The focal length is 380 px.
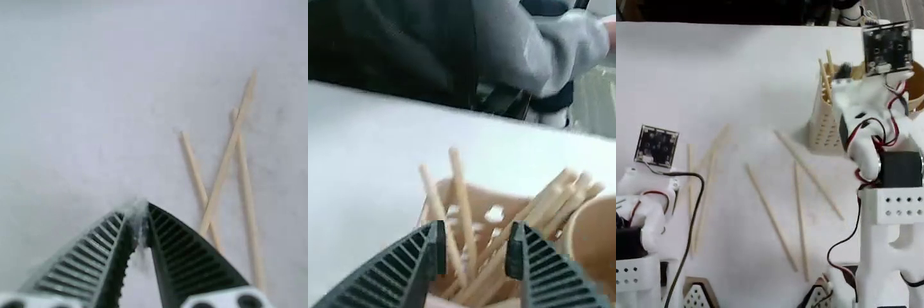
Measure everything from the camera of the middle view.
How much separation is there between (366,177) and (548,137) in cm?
24.0

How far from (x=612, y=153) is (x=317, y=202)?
36.4 centimetres

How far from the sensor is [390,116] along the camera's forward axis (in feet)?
1.61

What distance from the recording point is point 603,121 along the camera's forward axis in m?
1.70

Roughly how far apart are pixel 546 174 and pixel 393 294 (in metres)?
0.38

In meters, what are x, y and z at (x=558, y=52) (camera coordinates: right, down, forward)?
(0.171, -0.182, 0.686)

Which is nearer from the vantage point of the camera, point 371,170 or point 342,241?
point 342,241

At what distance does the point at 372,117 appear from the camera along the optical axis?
0.48m

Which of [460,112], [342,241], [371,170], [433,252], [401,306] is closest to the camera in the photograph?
[401,306]

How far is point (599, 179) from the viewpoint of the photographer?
0.46m

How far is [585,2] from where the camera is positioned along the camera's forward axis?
1807 mm

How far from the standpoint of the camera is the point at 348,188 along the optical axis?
0.40m

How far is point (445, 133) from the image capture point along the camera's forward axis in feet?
1.58

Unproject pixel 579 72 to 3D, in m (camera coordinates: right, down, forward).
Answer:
(0.228, -0.157, 0.740)

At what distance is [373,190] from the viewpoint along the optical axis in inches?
15.99

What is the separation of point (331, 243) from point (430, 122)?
20.1 cm

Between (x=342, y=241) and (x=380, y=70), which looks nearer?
(x=342, y=241)

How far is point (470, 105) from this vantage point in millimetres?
601

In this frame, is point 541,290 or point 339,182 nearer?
point 541,290

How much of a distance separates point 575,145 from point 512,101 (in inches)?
8.48

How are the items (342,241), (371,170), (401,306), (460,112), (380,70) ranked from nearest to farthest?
(401,306)
(342,241)
(371,170)
(460,112)
(380,70)

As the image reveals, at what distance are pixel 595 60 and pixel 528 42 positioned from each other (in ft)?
0.65

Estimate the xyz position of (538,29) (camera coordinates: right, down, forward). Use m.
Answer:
(0.125, -0.203, 0.634)
